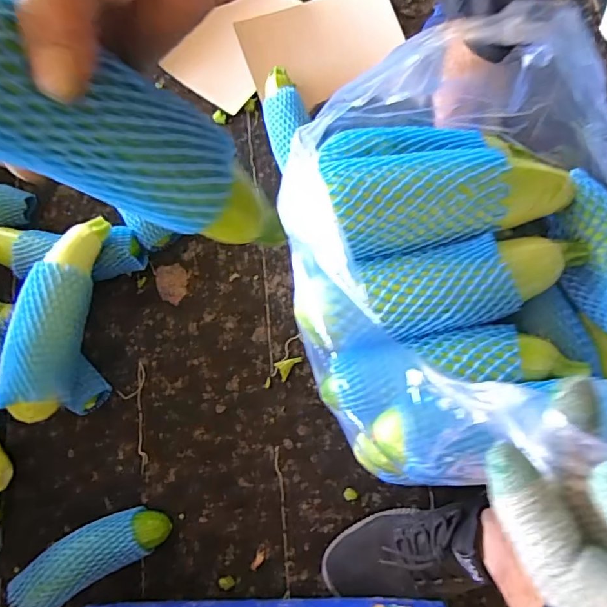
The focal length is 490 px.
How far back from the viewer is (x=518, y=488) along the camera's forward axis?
0.569ft

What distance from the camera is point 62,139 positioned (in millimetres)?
237

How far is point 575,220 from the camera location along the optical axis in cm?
45.3

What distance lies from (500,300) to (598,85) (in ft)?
0.571

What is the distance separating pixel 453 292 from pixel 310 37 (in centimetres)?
52.4

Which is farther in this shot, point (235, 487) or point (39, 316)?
point (235, 487)

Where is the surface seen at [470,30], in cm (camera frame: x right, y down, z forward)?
(9.0, -14.6, 25.8)

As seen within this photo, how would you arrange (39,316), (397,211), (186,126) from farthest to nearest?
(39,316) > (397,211) > (186,126)

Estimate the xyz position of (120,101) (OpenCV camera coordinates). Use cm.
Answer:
(-9.3, -10.3, 25.1)

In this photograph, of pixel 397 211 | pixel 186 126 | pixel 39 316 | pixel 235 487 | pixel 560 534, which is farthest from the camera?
pixel 235 487

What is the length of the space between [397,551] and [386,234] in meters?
0.346

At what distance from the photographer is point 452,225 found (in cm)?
41.2

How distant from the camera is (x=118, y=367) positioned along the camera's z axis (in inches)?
26.39

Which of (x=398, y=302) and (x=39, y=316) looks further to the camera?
(x=39, y=316)

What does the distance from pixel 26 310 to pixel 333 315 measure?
37.1 cm

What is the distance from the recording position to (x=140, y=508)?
2.004 feet

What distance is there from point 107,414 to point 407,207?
0.483 meters

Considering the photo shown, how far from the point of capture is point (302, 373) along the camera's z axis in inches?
25.67

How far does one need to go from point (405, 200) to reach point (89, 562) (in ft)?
1.759

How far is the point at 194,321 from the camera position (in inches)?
26.81

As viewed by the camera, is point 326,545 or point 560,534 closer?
point 560,534

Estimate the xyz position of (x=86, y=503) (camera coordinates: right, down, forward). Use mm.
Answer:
(-274, 253, 629)

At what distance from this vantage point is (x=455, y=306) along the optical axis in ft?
1.337
